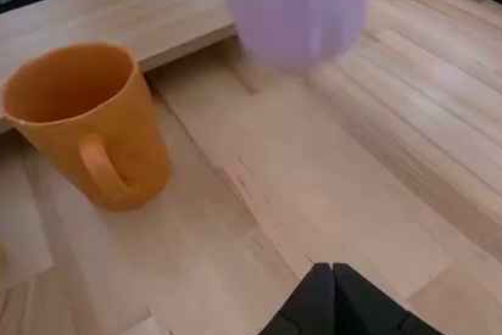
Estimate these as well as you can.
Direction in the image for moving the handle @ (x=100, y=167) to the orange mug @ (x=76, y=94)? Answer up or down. Up.
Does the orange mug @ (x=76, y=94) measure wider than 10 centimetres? No.
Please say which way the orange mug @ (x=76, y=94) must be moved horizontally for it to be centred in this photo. Right.
